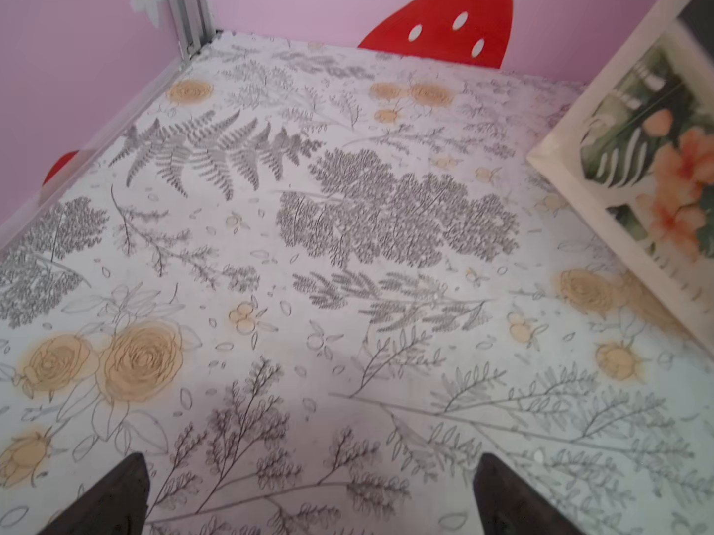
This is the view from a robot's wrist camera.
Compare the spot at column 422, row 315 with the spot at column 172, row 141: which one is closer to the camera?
the spot at column 422, row 315
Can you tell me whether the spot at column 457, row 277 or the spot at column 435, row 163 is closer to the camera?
the spot at column 457, row 277
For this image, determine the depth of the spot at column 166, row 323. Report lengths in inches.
roughly 6 in
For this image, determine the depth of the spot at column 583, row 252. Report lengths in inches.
roughly 8 in
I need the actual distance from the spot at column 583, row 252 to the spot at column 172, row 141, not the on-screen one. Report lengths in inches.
roughly 12 in
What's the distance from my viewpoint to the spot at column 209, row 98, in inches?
roughly 11 in
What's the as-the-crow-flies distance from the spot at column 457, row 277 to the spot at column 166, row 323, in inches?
roughly 6 in
